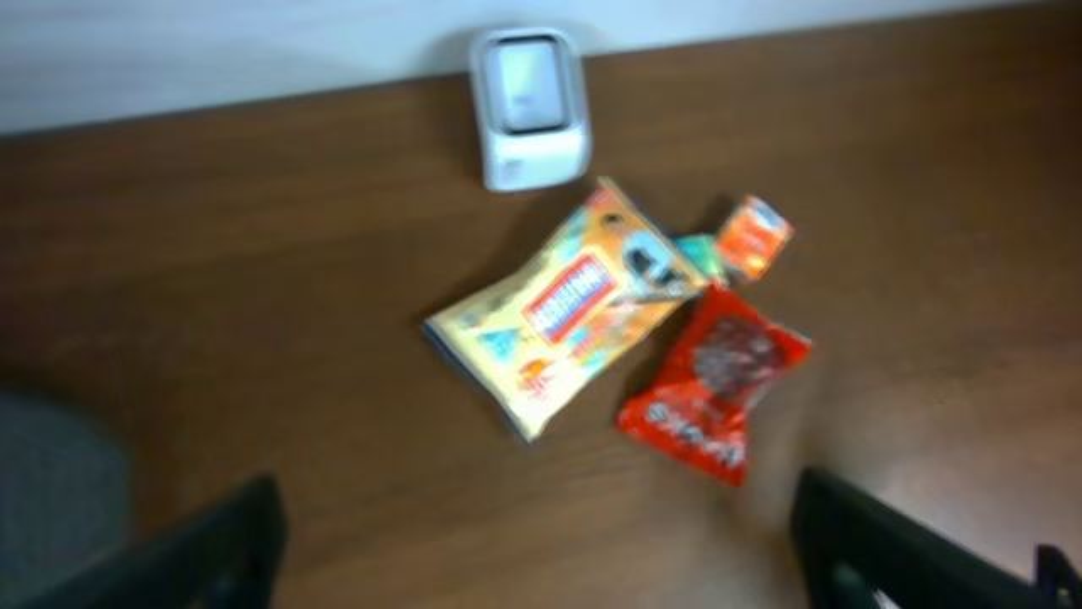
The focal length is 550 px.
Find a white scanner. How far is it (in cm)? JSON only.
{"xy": [531, 109], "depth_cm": 48.6}
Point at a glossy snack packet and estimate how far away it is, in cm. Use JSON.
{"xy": [543, 329], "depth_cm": 47.6}
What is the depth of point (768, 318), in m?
0.547
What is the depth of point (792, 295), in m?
0.557
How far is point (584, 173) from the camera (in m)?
0.557
